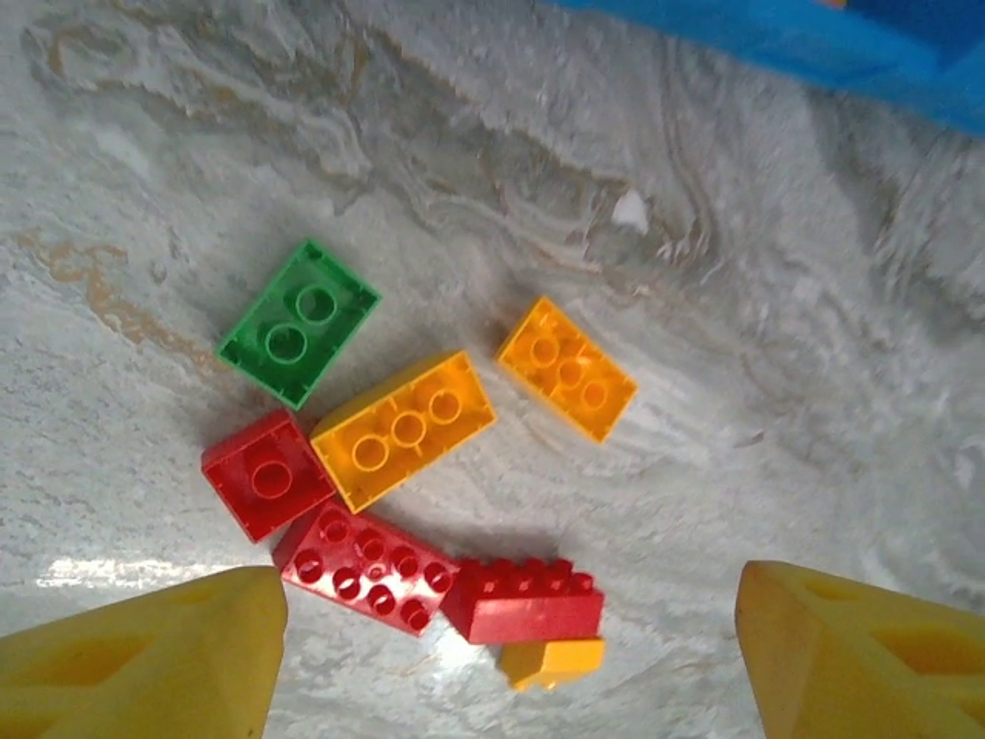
Question: Test item: indicate whether the green brick @ [299, 322] is located left or right of the gripper.
Answer: Hmm, left.

Question: The green brick @ [299, 322] — how far ahead of the fingertips along the approach axis (inches)?
Answer: The green brick @ [299, 322] is 4.7 in ahead.

